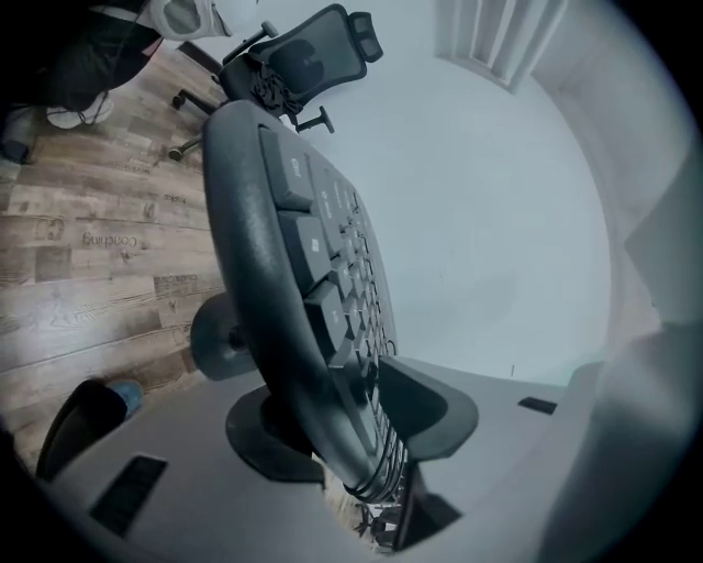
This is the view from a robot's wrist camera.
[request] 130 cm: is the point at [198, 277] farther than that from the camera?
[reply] no
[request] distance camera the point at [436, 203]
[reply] about 77.4 cm
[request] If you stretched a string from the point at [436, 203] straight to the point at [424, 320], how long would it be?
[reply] about 62.6 cm
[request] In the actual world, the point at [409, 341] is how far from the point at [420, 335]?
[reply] about 6.8 cm
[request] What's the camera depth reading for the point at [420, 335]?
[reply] about 84.5 cm
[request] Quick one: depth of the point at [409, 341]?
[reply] about 86.1 cm
